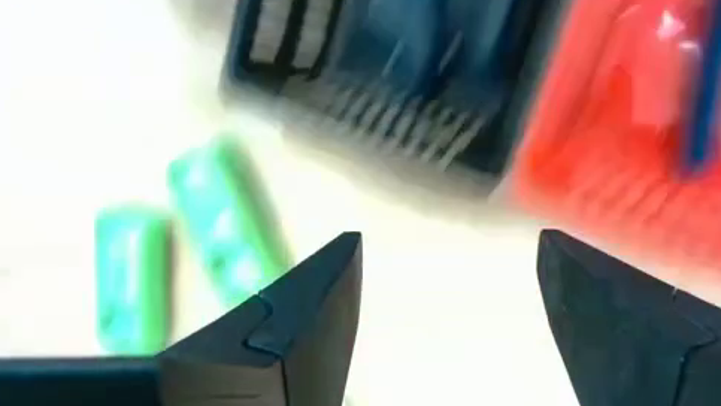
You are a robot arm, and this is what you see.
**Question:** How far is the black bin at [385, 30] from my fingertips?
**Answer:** My estimate: 12.2 cm.

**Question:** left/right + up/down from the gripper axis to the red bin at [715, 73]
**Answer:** The gripper should go 9.6 cm right and 2.9 cm up.

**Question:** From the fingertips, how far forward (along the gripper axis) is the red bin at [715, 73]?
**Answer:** Around 7.8 cm to go.

